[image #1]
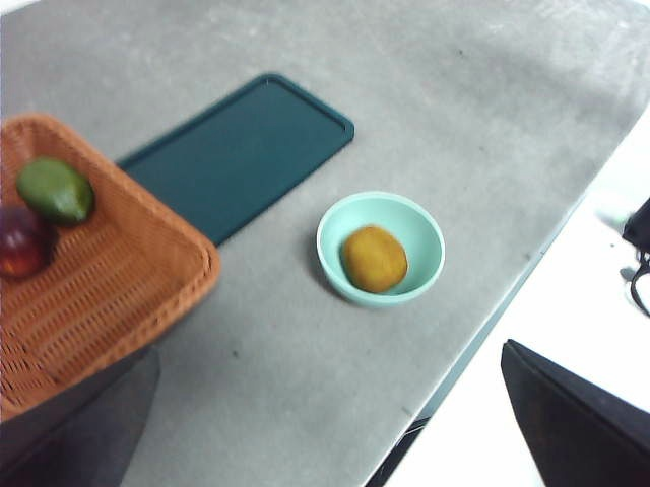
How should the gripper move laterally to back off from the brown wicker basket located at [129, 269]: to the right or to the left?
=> right
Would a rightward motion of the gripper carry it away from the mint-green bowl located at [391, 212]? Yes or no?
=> no
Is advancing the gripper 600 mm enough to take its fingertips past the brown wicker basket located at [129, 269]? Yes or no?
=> yes
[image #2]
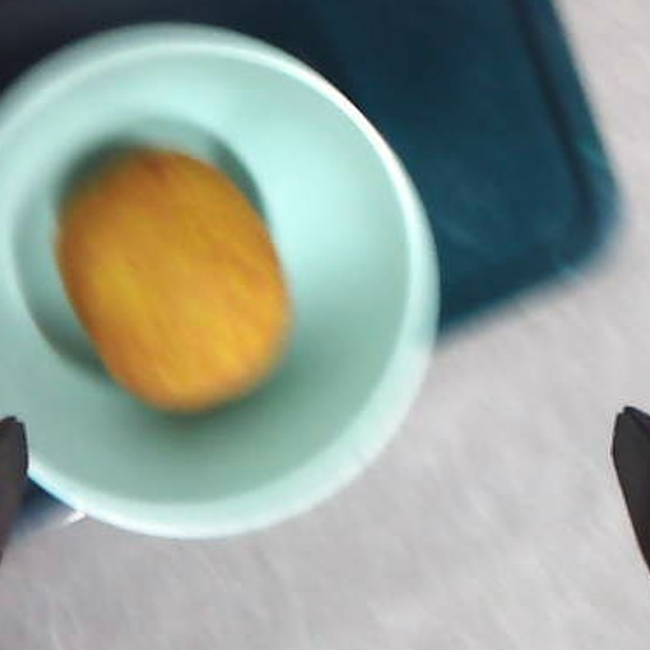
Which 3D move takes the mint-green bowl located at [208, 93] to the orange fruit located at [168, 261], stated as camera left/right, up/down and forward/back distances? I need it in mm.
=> 9 mm to the left / 47 mm down / 13 mm back
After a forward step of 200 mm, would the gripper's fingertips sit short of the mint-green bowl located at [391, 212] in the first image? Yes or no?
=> yes
